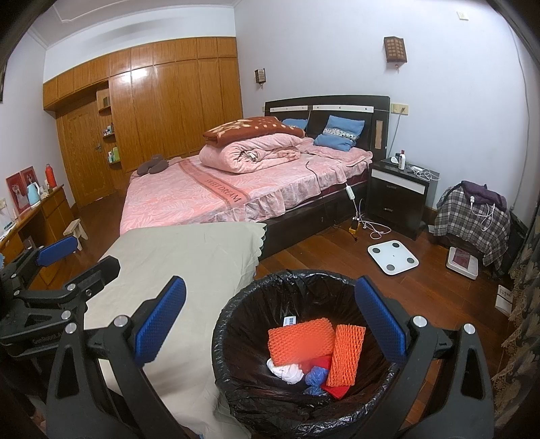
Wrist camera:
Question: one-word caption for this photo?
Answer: Laundry

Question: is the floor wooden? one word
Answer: Yes

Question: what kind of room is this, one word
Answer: Bedroom

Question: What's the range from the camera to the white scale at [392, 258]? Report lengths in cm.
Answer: 114.0

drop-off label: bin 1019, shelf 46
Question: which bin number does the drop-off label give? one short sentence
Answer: The label gives bin 1019.

